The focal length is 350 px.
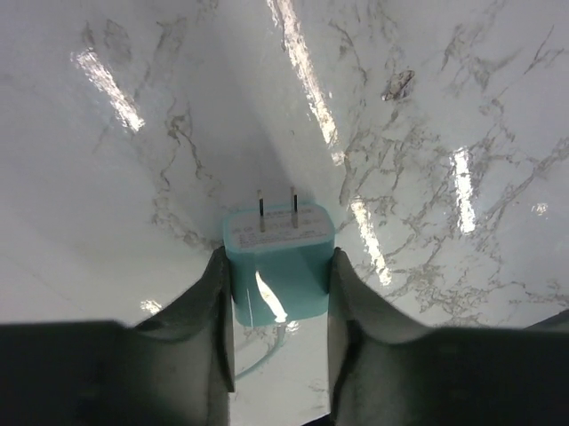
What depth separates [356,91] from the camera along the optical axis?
0.12 metres

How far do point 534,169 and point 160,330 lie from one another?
0.585 ft

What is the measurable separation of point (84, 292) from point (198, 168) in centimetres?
7.9

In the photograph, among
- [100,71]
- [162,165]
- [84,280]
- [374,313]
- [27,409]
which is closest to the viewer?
[27,409]

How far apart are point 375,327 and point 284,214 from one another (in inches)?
3.01

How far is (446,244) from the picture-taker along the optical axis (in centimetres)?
18.3

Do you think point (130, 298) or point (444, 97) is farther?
point (130, 298)

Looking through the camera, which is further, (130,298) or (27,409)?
(130,298)

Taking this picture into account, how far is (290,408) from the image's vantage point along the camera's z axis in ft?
0.83

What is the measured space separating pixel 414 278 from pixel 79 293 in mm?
167

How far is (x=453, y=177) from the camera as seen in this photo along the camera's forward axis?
15.7cm

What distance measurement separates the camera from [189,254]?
0.15 metres

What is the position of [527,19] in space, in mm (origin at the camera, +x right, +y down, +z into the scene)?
(84, -69, 122)

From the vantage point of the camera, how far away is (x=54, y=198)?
12.2 centimetres

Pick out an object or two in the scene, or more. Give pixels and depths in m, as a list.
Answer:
- teal plug (280,267): 0.130 m

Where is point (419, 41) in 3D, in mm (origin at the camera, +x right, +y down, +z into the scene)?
(44, -59, 118)

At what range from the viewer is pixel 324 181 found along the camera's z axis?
0.470 ft

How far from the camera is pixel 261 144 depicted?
128 millimetres
